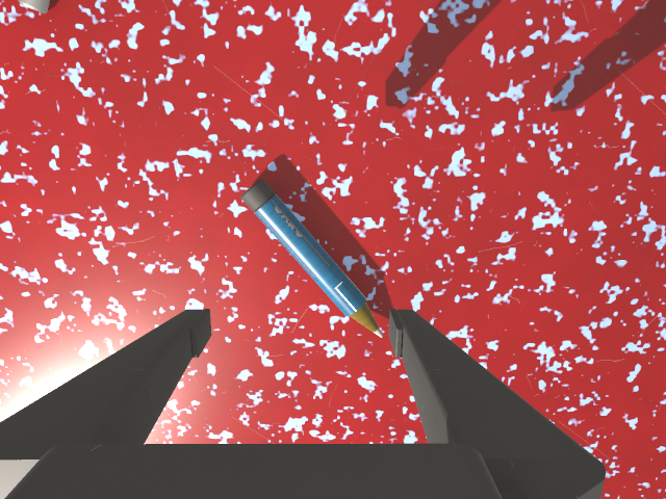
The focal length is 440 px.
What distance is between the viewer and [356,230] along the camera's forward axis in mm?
230

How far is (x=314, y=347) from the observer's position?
0.812 feet

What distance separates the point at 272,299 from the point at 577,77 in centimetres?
19.0

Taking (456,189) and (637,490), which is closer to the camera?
(456,189)

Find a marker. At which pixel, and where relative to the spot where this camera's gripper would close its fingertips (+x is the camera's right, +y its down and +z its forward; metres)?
[309,254], offset (0.000, -0.024, 0.057)

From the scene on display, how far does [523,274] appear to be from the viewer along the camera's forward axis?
0.773ft

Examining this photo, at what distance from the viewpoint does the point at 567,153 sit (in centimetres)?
21.9

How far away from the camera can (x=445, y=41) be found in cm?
20.6

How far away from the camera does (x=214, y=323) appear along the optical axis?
9.60 inches

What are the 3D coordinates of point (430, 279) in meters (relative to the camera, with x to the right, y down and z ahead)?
(0.053, 0.016, 0.236)

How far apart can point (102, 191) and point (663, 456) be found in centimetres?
35.9

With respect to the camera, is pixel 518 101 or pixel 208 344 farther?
pixel 208 344

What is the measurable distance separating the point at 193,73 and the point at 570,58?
181mm

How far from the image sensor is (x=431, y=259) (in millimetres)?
234

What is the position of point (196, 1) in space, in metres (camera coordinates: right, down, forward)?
(-0.063, -0.115, 0.201)

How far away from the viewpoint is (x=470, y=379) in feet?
0.345

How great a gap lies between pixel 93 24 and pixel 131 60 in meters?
0.023

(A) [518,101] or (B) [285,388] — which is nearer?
(A) [518,101]
